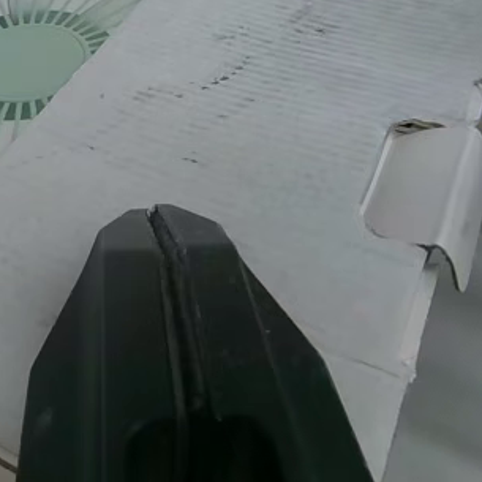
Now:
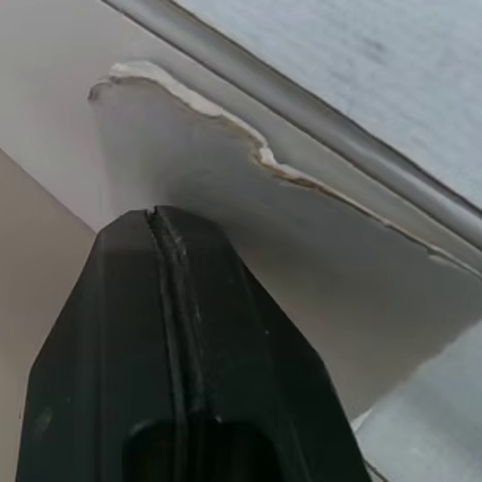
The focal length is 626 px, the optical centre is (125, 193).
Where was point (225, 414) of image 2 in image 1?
on the gripper
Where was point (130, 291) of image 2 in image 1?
on the gripper
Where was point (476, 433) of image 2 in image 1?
out of view
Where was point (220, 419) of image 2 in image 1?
on the gripper
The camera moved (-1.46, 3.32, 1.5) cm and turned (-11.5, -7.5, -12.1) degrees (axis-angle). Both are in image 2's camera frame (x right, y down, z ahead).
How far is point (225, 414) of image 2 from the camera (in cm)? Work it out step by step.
In image 1: it moves with the camera, so can't triangulate
Estimated depth ~ 5.8 cm
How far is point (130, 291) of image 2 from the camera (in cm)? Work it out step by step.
In image 1: it moves with the camera, so can't triangulate
Estimated depth ~ 7.3 cm
